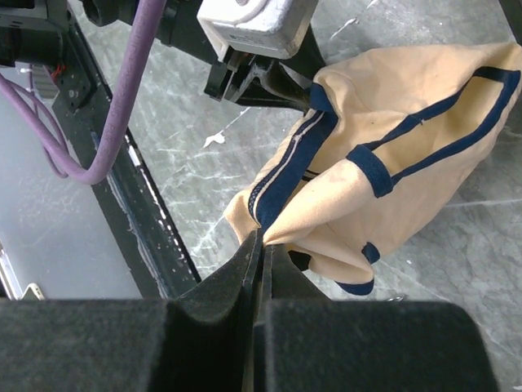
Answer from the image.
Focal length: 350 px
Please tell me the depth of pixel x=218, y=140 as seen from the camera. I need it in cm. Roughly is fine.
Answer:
Looks like 41 cm.
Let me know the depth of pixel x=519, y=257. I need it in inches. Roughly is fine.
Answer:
Pixel x=519, y=257 sits about 10 in away.
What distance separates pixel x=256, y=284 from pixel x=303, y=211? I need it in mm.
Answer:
~47 mm
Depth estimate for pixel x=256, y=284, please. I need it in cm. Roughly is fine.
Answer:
9 cm.
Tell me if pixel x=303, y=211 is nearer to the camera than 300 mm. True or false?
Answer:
True.
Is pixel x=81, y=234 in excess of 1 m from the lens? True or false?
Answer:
False.
